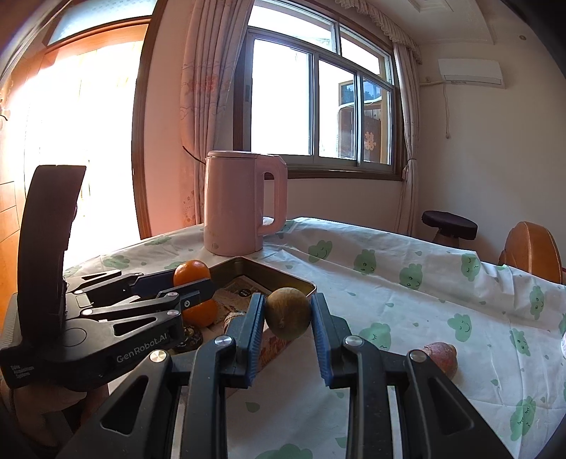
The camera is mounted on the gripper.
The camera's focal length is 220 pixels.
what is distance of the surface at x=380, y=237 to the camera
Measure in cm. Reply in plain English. From the lens, the surface at x=380, y=237 is about 40.1 centimetres away.
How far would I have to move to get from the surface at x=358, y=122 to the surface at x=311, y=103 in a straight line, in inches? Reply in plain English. The real-world distance between the surface at x=358, y=122 and the surface at x=311, y=103 is approximately 21.0 inches.
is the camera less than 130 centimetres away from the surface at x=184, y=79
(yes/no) Yes.
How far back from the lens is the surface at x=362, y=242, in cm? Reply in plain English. The camera sees the surface at x=362, y=242 at a depth of 40.6 centimetres.
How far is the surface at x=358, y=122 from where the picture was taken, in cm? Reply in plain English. The surface at x=358, y=122 sits 160.9 centimetres from the camera.
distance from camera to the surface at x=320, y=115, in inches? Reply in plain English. Measured from the camera, the surface at x=320, y=115 is 56.2 inches away.
